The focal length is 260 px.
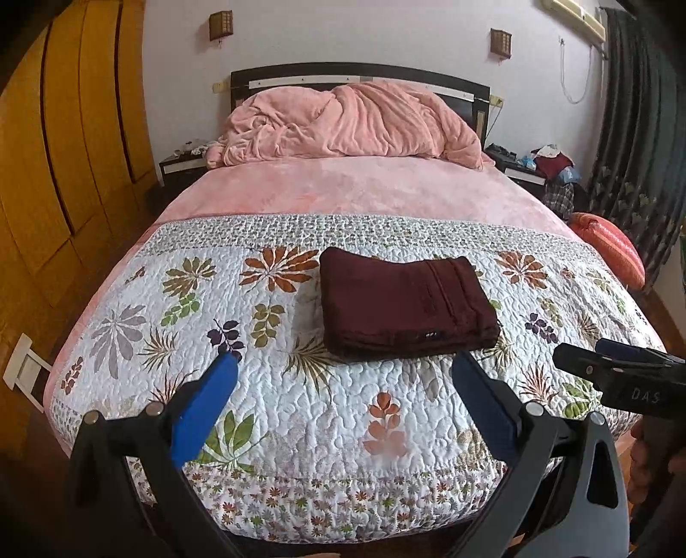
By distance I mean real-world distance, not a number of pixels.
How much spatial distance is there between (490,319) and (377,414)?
0.23 metres

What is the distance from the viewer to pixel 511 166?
1.62 m

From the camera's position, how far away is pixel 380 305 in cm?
40.3

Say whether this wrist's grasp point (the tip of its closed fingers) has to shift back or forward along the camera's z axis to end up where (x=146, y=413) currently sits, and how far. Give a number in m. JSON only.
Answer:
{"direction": "back", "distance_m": 0.070}

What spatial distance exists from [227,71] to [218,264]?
1897 millimetres

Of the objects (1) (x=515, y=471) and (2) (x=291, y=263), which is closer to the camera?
(1) (x=515, y=471)

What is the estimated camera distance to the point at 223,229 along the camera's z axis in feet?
2.21

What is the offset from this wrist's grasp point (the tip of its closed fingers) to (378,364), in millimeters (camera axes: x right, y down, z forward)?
(51, 89, 267)

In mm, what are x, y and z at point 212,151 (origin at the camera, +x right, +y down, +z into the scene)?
(-717, -717, 1155)

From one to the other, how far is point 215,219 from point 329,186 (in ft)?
1.41

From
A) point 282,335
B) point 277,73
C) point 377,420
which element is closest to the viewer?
point 377,420

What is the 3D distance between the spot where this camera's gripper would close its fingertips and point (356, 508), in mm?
245

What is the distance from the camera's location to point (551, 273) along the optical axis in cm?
58.0

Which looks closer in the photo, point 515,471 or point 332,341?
point 515,471

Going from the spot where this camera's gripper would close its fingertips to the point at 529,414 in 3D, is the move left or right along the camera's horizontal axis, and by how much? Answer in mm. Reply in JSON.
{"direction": "right", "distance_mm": 59}

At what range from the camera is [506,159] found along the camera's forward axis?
65.51 inches

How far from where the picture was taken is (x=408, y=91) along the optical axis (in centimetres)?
123.3

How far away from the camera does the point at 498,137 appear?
69.49 inches

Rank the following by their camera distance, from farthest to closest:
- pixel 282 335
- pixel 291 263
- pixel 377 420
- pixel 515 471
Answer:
pixel 291 263, pixel 282 335, pixel 377 420, pixel 515 471

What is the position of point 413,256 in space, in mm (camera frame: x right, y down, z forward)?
(159, -68, 603)

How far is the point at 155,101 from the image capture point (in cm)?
140.3

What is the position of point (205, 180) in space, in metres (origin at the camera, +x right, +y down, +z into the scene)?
(-0.678, -0.508, 1.078)

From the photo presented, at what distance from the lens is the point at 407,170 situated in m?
1.14

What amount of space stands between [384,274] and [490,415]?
401 millimetres

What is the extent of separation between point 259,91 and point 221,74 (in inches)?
15.76

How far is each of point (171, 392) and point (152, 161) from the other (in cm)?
240.3
